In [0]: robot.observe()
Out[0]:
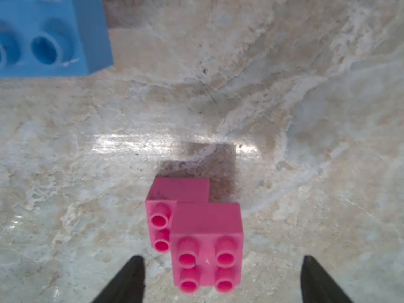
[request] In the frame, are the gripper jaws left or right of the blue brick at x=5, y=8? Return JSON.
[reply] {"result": "right"}
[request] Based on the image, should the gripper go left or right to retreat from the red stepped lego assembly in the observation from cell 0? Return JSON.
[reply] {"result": "right"}
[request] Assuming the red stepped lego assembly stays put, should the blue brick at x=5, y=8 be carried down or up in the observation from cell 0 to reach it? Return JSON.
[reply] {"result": "down"}
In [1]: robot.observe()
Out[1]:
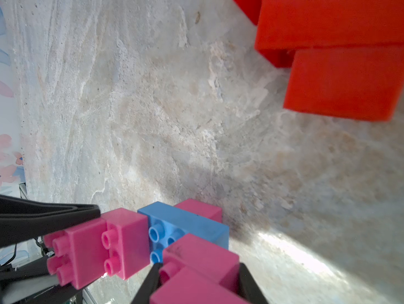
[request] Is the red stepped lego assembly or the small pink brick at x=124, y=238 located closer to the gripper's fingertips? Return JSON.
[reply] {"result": "small pink brick"}
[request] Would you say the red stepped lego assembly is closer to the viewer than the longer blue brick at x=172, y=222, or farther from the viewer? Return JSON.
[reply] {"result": "closer"}
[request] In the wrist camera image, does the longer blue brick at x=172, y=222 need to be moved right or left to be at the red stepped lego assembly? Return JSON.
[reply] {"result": "right"}
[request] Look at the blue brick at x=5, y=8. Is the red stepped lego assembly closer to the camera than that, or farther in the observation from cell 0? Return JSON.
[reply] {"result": "farther"}
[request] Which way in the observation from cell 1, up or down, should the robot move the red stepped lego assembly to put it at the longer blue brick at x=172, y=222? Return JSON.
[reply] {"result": "down"}
